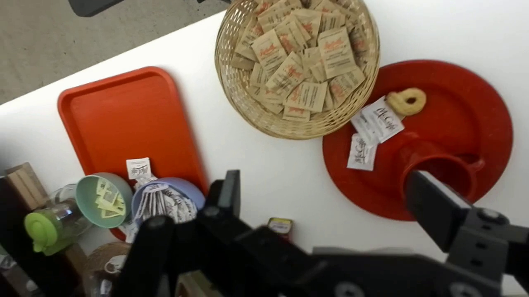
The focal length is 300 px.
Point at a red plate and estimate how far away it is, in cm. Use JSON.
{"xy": [459, 109], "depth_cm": 43.3}
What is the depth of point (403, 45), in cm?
43.3
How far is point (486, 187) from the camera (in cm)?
46.2
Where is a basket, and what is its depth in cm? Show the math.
Location: (266, 121)
Edge pixels: (216, 69), (378, 69)
Size in pixels = 378 - 216 = 162 px
True size ≈ 21.7 cm
Distance = focal length * true size / size in pixels = 300 * 21.7 / 162 = 40.2 cm
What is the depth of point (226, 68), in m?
0.437
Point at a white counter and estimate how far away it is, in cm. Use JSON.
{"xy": [264, 164], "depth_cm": 55.6}
